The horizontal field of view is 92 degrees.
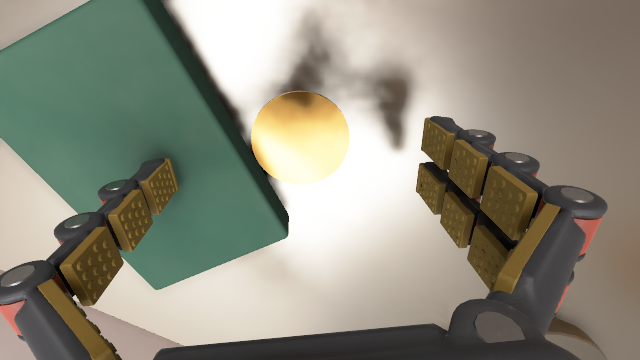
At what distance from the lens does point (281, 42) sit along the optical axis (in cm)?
16.5

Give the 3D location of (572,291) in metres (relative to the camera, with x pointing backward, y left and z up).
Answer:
(-0.279, -0.228, -0.101)

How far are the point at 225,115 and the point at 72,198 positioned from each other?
9.5 centimetres

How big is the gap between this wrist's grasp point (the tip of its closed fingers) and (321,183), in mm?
42

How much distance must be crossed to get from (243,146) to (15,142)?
11.0cm

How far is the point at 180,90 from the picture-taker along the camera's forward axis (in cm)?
14.7

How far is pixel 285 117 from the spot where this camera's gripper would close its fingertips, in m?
0.03

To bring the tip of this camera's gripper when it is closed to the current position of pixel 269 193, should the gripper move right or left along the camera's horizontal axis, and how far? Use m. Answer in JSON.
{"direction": "left", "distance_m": 0.020}

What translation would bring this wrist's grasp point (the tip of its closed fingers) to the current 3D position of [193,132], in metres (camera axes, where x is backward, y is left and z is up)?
(0.011, 0.053, 0.015)

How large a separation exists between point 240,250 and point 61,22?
0.465 ft

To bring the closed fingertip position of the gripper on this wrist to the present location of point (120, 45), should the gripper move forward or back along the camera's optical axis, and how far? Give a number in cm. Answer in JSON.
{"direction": "back", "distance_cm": 3.2}

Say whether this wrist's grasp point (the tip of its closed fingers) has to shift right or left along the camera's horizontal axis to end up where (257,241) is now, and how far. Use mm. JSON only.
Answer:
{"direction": "left", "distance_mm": 28}

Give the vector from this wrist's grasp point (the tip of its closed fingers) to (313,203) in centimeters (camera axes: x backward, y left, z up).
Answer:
(-4.5, -0.7, -2.5)

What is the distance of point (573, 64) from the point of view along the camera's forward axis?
18.3cm

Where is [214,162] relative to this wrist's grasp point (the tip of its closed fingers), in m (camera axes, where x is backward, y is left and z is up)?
(0.002, 0.046, 0.001)

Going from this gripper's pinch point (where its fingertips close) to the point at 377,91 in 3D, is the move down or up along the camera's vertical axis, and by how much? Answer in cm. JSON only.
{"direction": "up", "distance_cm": 4.3}

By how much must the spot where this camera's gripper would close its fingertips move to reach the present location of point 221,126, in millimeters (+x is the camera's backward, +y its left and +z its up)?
(9, 40, 19)

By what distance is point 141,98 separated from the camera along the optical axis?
148 mm

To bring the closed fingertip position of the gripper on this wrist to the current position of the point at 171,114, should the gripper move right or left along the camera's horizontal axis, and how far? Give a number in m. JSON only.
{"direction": "left", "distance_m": 0.062}

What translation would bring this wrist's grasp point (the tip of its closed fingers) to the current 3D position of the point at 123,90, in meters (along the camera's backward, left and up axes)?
(0.023, 0.081, 0.033)
